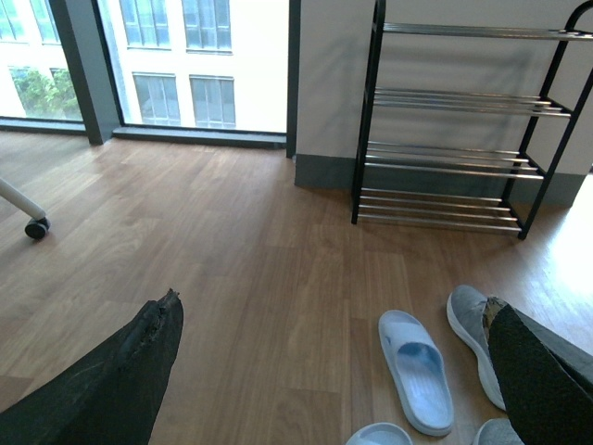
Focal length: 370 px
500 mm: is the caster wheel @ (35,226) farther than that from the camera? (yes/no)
yes

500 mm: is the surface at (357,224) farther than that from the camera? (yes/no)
yes

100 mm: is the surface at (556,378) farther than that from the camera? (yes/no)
no

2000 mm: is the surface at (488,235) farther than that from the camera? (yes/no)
no

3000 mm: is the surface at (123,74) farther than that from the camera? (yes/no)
no

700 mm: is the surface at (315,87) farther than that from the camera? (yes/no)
yes

